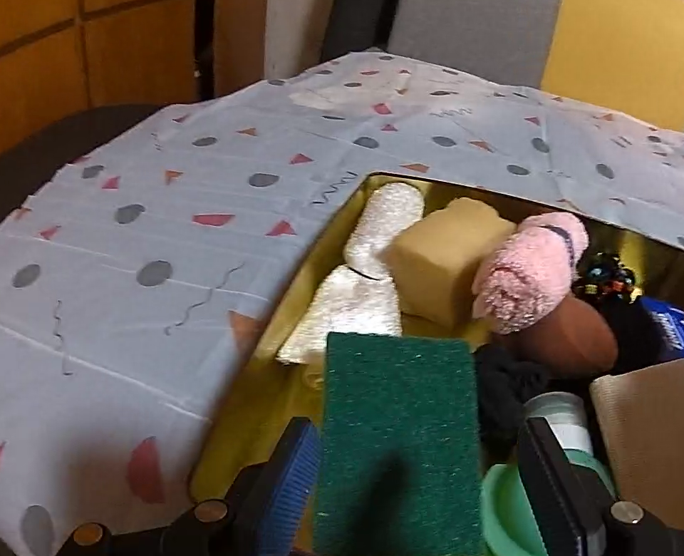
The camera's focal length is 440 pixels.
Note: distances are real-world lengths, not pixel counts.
[request] I'm wondering how far the spot at 355,426 is from the spot at 117,217. Answer in a sentence.
[reply] I get 32.1 cm.
[request] what's the real distance the spot at 80,326 to the spot at 663,479
Tell me briefly.
[reply] ~36.4 cm
[request] How much distance separates the camera from the spot at 587,519? Tell me briefly.
[reply] Approximately 6.2 cm.
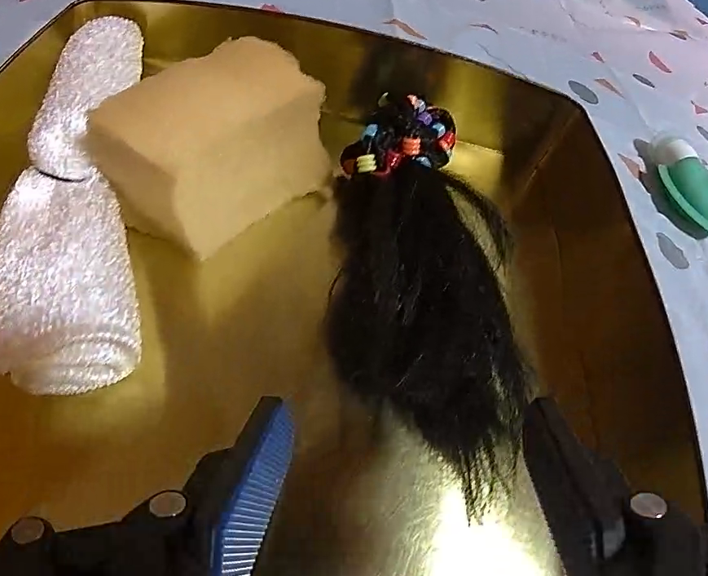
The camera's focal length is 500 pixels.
[request] I'm wondering how far the spot at 414,221 is from the spot at 479,349. Answer in a sentence.
[reply] I get 5.0 cm.
[request] what's the real distance the spot at 534,160 to the spot at 72,127
Tell me briefly.
[reply] ~23.4 cm
[request] How much distance separates the camera from the spot at 46,301? Tell me briefly.
[reply] Approximately 12.8 cm.
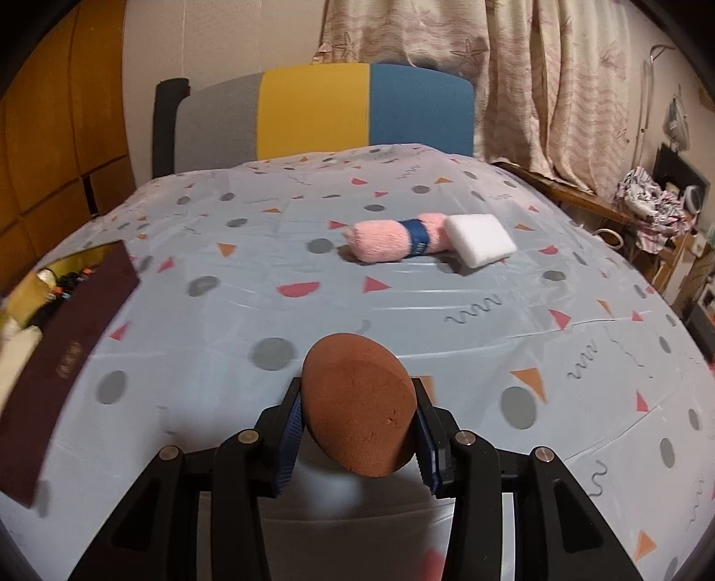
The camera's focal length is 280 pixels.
[request] I'm wondering how far the spot at 138,424 is from the spot at 381,137. Answer in a sentence.
[reply] I get 94.3 cm.
[request] what's the real distance the spot at 335,384 to the spot at 283,409
Tell me briefly.
[reply] ~2.1 cm
[request] How much distance separates the camera from the spot at 335,384? Tell me briefly.
[reply] Approximately 9.5 cm.
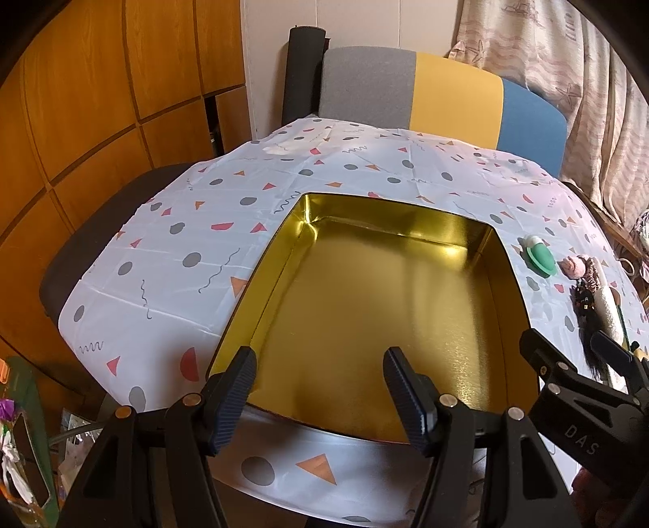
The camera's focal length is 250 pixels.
[request] I'm wondering how far the spot at 380,494 is from the spot at 207,307. Answer in a sentence.
[reply] I get 26.0 cm.
[request] what's the real distance the spot at 377,277 to the spot at 237,268
Tell me briefly.
[reply] ~17.4 cm
[request] How much distance separates the camera from the spot at 377,277? Tell me briefly.
[reply] Approximately 28.7 cm.
